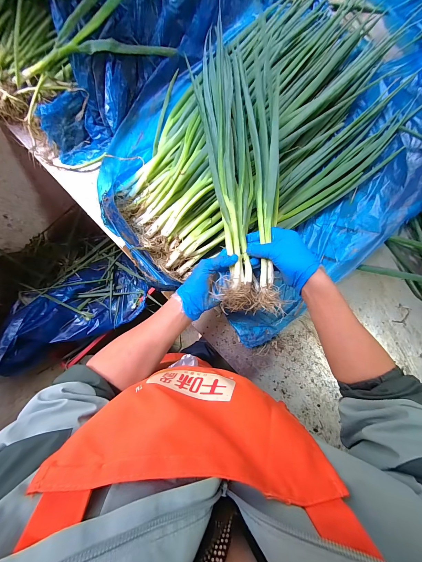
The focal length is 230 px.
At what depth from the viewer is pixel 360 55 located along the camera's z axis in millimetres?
553

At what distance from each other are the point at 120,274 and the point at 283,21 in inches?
37.45

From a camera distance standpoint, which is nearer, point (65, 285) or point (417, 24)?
point (417, 24)

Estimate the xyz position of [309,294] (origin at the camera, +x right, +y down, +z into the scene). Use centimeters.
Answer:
(14.8, 2.1, 34.9)

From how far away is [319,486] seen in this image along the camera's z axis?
18.3 centimetres

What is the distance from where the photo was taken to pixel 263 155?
0.441 metres

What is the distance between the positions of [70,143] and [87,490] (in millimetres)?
625

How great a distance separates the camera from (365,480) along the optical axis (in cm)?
18.7

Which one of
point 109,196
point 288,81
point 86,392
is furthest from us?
point 288,81

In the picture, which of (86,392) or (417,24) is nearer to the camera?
(86,392)

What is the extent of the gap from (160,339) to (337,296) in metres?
0.269

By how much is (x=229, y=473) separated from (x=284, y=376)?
395mm

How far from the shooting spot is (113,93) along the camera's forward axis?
0.484 m

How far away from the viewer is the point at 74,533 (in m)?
0.119

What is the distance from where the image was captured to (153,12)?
472mm

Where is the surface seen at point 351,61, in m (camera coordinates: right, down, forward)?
(0.335, -0.524, 0.550)

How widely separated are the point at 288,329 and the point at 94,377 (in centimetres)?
40.1

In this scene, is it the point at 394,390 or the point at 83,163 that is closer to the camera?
the point at 394,390

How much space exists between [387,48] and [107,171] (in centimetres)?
73.1

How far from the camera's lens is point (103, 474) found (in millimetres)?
160

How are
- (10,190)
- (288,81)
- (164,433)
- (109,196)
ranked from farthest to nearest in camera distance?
(10,190) > (288,81) > (109,196) > (164,433)

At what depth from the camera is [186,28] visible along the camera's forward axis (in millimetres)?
511

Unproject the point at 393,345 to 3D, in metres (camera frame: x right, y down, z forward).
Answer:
(0.426, 0.150, 0.538)
